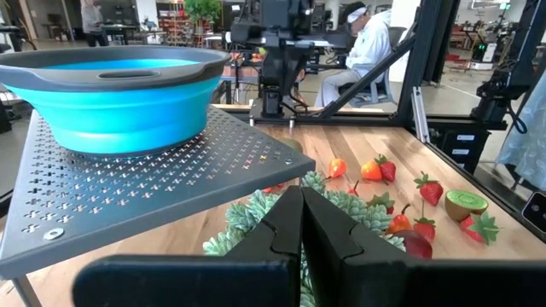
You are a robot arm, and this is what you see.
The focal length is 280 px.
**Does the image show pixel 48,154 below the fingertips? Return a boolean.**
false

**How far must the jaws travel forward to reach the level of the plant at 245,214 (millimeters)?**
~94 millimeters

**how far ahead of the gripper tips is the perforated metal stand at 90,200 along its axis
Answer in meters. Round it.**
~0.08 meters

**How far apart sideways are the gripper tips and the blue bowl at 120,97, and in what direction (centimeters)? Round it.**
left: 12 centimeters

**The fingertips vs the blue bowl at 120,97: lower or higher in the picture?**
lower

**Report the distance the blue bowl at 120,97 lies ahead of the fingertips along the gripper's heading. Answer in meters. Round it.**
~0.11 meters

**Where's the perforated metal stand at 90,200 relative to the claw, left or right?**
left

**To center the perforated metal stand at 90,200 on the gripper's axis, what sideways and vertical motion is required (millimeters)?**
left: 143 millimeters, down: 42 millimeters

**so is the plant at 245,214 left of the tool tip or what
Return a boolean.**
true

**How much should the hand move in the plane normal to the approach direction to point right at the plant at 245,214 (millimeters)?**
left: 34 millimeters, down: 63 millimeters

